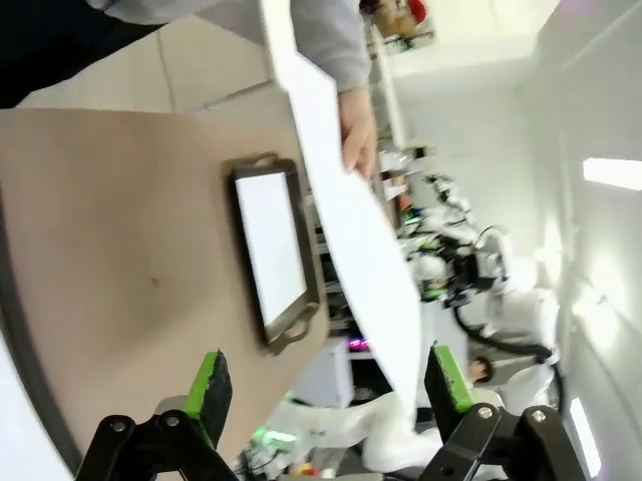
Operator: Which has the larger depth value, the point at (94,84) or the point at (230,61)? Tell me briefly.
Robot: The point at (230,61).
Operator: Which has the larger depth value, the point at (561,75) or the point at (551,200)? Tell me briefly.
Robot: The point at (551,200).
Operator: Which has the larger depth value, the point at (588,116) or the point at (87,251)? Tell me briefly.
Robot: The point at (588,116).
